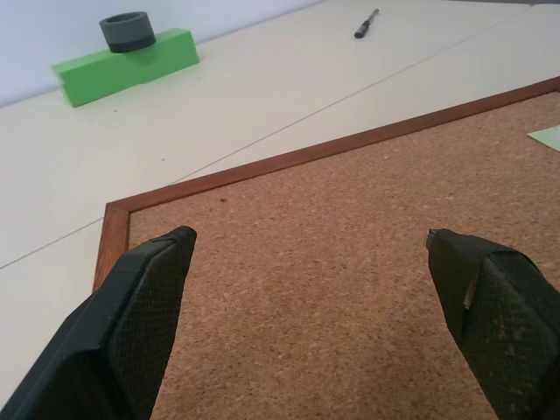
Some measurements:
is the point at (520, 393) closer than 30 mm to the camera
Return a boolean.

False

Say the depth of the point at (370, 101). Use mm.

It's about 346 mm away.

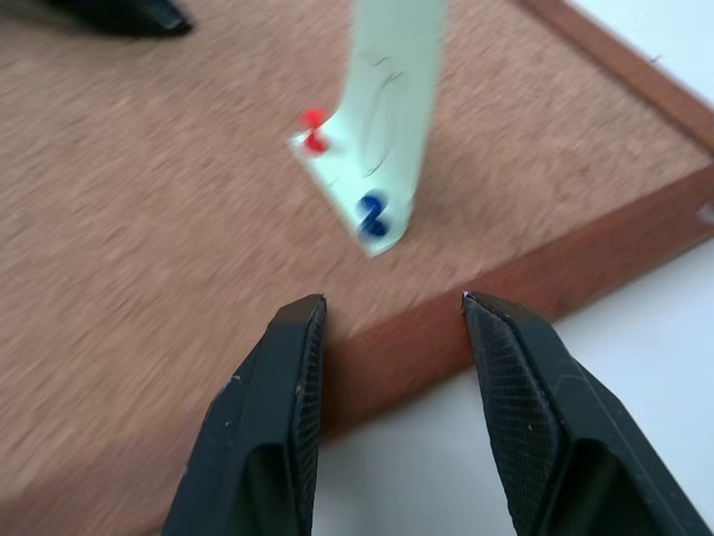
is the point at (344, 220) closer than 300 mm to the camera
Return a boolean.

True

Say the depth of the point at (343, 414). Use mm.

It's about 92 mm away.

